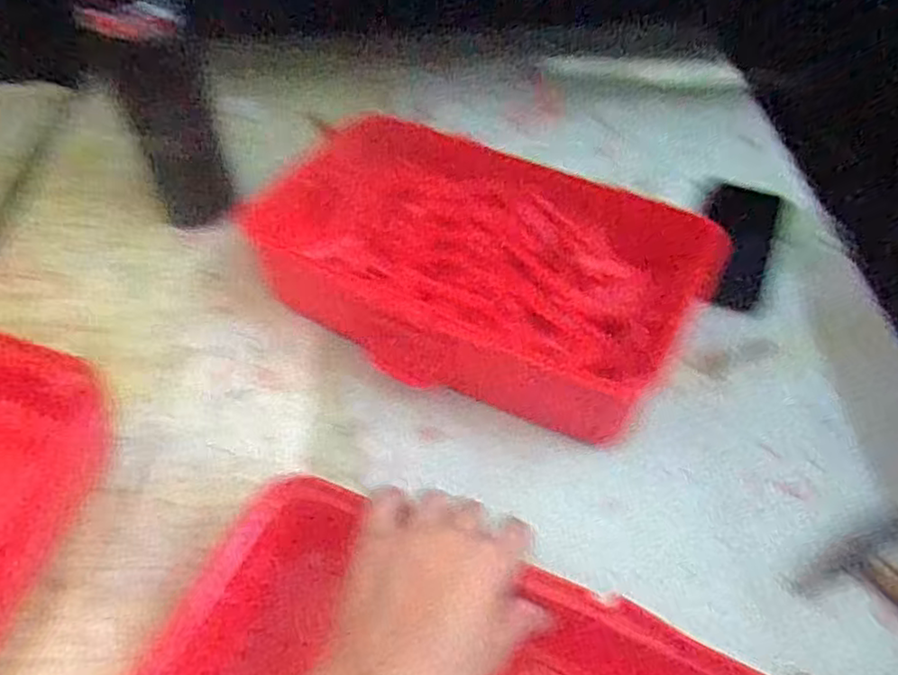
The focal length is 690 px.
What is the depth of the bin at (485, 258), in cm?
57.9
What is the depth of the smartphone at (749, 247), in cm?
65.0
